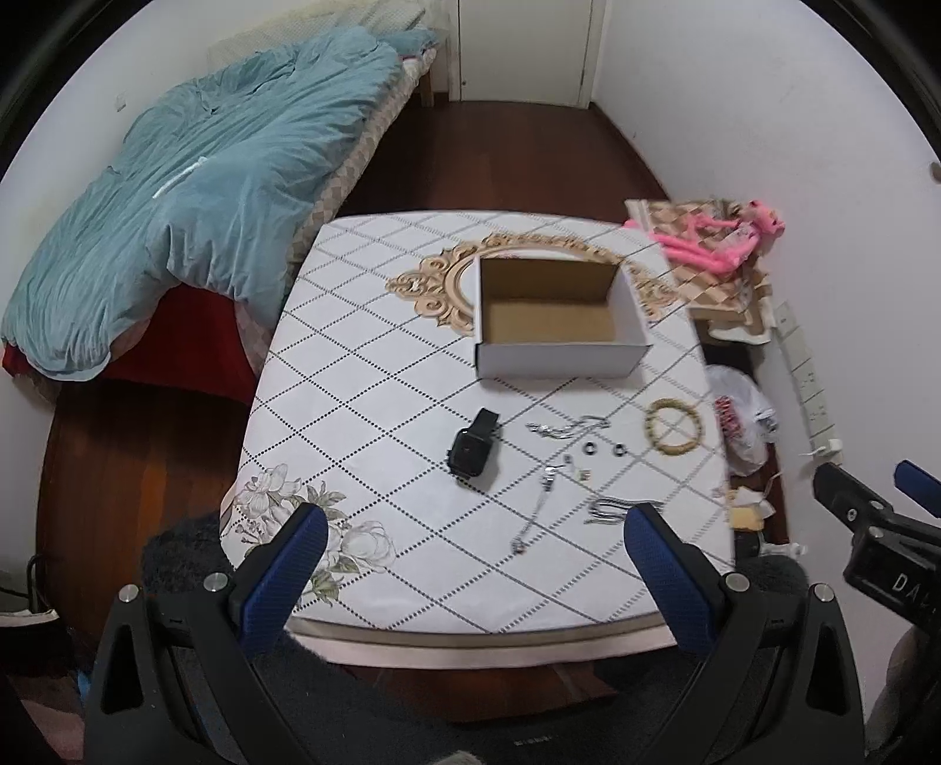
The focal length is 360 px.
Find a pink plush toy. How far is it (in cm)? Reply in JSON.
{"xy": [759, 221], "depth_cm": 64.0}
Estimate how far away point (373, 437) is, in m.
0.373
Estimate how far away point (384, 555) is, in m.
0.321
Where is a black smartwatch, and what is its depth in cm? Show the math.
Location: (471, 445)
Edge pixels: (459, 477), (485, 408)
Apparent size = √((485 − 459)² + (477 − 408)²) = 74 px
Actual size ≈ 7.1 cm
Depth = focal length × actual size ÷ apparent size = 360 × 7.1 ÷ 74 = 34.5 cm
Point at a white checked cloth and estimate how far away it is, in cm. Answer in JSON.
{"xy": [367, 391], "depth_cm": 39.6}
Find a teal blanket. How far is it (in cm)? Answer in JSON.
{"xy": [240, 150], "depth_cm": 39.5}
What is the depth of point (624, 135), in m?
1.467
